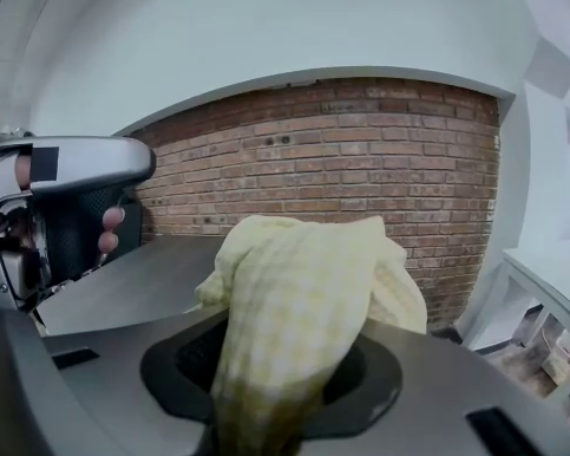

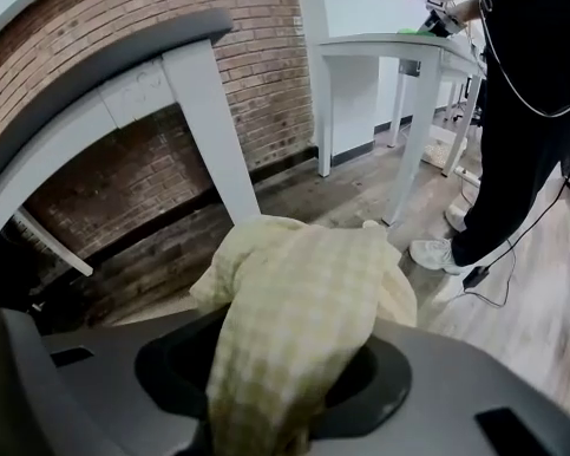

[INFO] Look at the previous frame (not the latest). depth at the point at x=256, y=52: 46.9 cm
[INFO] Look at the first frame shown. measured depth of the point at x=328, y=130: 64.3 cm
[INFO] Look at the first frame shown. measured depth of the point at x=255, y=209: 81.1 cm
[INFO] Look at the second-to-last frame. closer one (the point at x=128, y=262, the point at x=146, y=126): The point at x=128, y=262
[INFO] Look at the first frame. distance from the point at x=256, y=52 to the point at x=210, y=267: 79.9 cm
